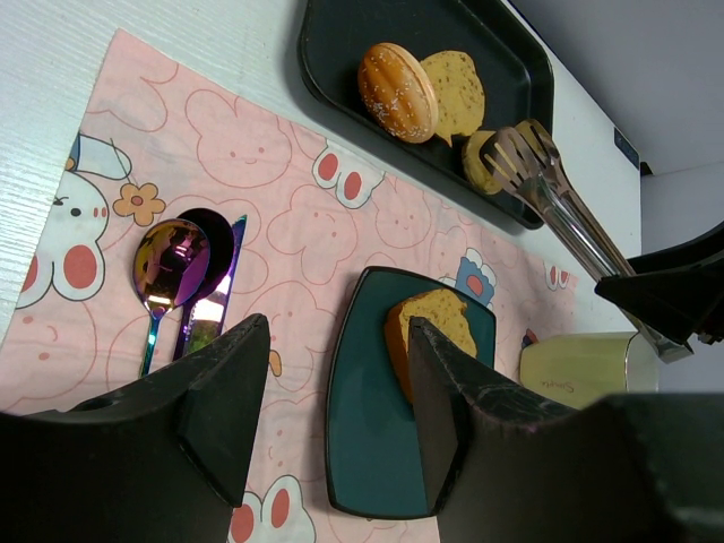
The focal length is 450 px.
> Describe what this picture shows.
A robot's view of a table with a pink bunny-print cloth, shiny rainbow-coloured cutlery, a piece of bread on a green dish, and metal tongs reaching over a dark tray of bread items.
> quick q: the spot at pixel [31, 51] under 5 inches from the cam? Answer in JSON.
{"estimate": false}
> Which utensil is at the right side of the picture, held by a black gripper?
Metal tongs
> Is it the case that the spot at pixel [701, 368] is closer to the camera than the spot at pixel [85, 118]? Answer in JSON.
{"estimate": false}
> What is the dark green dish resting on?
A pink cloth with bunny patterns
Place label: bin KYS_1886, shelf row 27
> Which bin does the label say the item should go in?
KYS_1886
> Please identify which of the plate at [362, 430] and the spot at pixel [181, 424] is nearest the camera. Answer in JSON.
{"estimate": "spot at pixel [181, 424]"}
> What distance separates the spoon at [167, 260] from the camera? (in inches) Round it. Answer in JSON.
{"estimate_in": 10}
